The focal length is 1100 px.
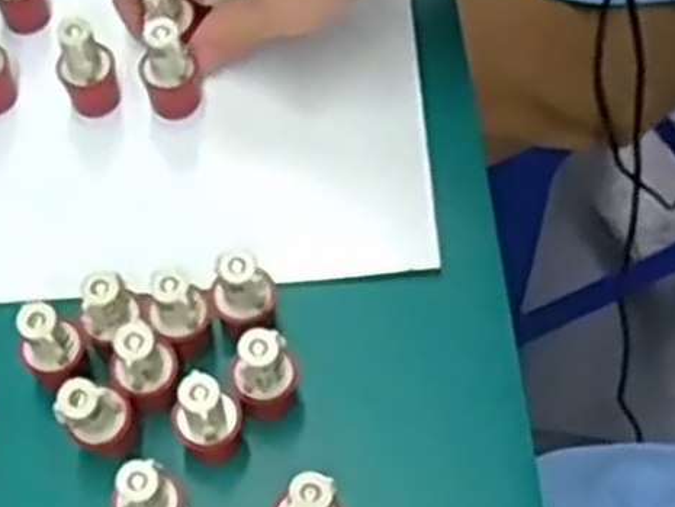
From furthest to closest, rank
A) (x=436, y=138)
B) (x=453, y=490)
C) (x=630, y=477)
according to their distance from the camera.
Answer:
(x=630, y=477) → (x=436, y=138) → (x=453, y=490)

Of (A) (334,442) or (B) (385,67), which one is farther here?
(B) (385,67)

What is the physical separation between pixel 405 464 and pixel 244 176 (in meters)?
0.143

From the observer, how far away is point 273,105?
46.4 centimetres

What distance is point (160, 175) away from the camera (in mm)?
456

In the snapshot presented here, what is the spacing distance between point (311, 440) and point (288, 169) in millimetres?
123

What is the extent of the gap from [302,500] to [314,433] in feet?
0.189

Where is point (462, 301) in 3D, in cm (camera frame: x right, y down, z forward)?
(4.7, 1.8, 42.1)

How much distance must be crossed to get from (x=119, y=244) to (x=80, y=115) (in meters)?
0.059

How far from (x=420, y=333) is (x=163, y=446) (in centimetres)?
10.4

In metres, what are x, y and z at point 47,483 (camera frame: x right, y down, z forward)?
(-0.106, 0.083, 0.391)

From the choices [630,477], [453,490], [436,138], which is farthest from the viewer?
[630,477]

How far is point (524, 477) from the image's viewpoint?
389 mm

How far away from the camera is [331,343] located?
1.346 ft

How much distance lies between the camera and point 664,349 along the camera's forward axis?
122.9 centimetres

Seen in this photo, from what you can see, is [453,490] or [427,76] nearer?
[453,490]

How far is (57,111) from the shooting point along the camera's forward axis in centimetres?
46.7

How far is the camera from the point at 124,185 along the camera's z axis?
45.4 centimetres

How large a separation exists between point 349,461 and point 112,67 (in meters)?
0.189

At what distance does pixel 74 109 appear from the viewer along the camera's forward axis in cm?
46.6

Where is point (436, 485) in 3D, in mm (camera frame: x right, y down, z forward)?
(35, 82, 386)

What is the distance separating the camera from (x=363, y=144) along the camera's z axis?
0.467 metres

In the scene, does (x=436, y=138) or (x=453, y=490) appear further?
(x=436, y=138)
